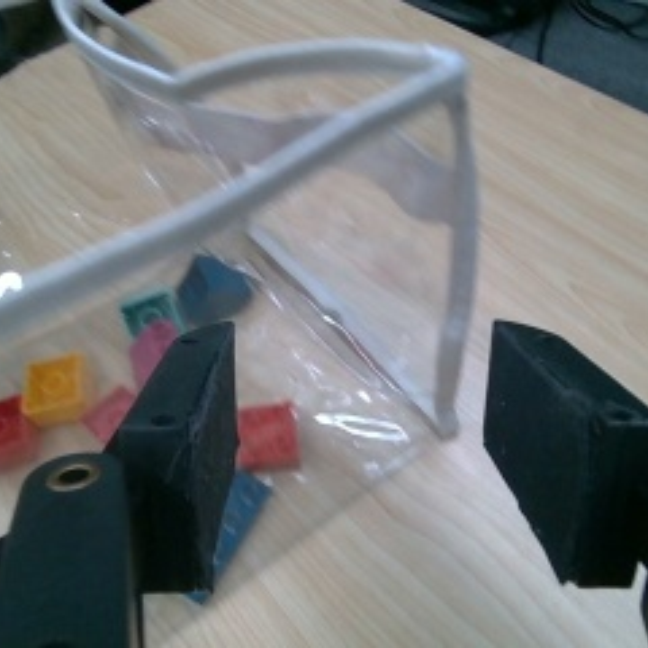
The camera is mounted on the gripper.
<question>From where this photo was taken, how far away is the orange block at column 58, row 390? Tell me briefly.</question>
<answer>Estimated at 32.3 cm.</answer>
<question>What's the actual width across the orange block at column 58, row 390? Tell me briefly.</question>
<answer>Best guess: 3.5 cm.</answer>
